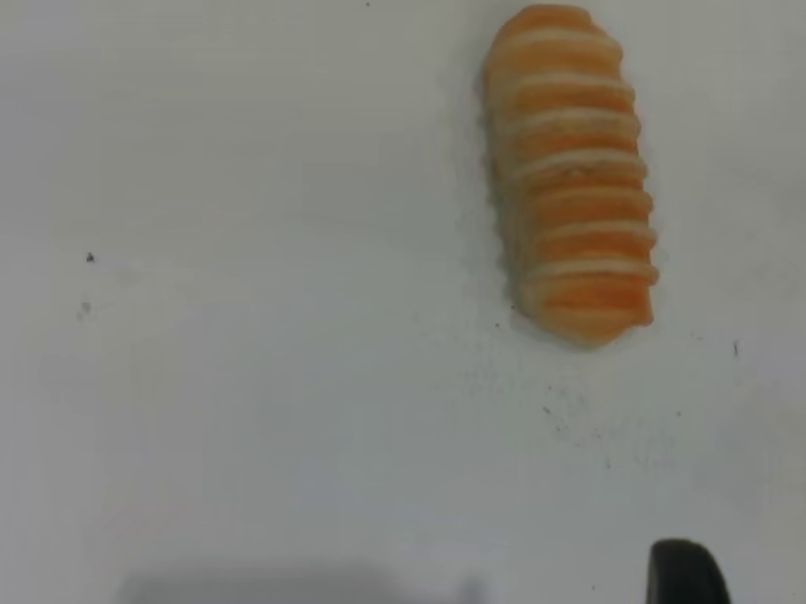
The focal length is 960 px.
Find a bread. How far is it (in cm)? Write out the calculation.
Pixel: (562, 122)
Edges: (497, 185), (644, 164)
Size in the image = √((644 − 497)² + (185 − 164)²) = 148 px
Physical size ≈ 6.2 cm
Distance = focal length × physical size / size in the image = 960 × 6.2 / 148 = 40.2 cm
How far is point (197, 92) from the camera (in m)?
0.410
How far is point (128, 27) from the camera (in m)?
0.410
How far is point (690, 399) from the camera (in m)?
0.425
